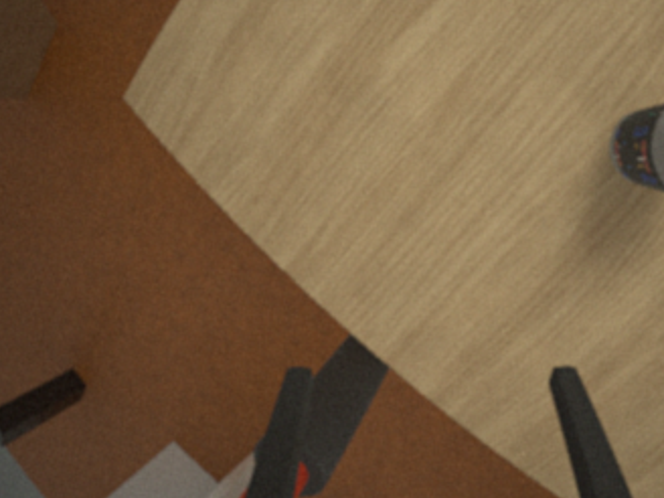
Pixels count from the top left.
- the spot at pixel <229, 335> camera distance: 1.665 metres
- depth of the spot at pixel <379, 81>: 0.348 metres
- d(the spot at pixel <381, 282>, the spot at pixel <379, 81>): 0.172 metres
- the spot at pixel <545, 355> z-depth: 0.347 metres
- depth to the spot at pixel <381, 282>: 0.386 metres
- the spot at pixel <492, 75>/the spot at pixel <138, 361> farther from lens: The spot at pixel <138, 361>
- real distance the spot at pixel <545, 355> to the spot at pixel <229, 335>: 1.457 metres
